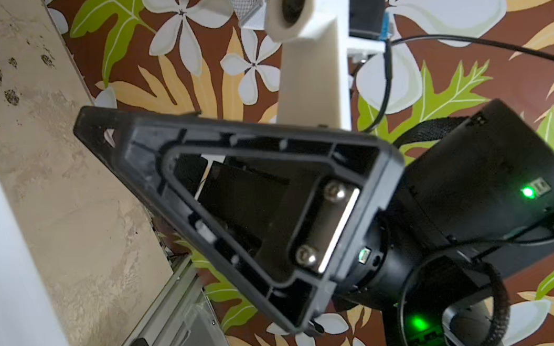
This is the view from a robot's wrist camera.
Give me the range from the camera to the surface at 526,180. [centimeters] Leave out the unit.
18.5
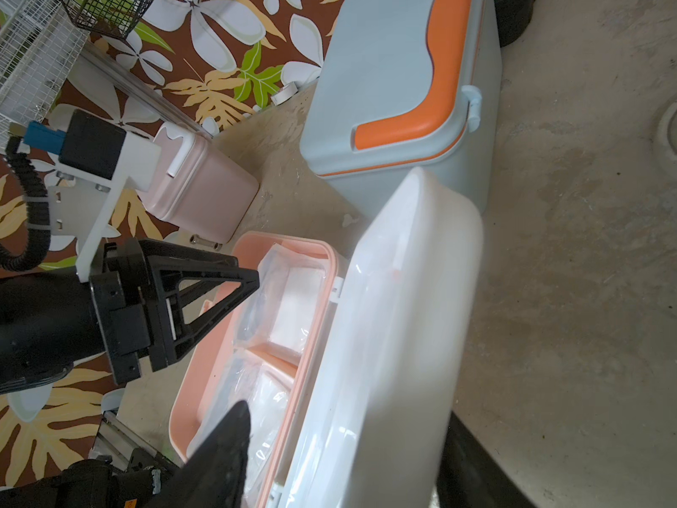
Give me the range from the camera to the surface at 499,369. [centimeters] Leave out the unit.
26.2
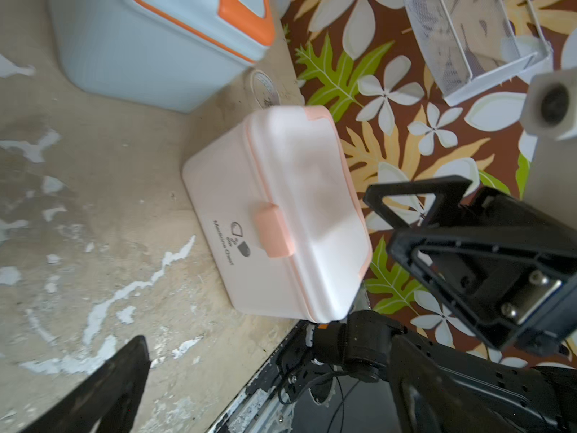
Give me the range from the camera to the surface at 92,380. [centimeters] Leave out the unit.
6.7
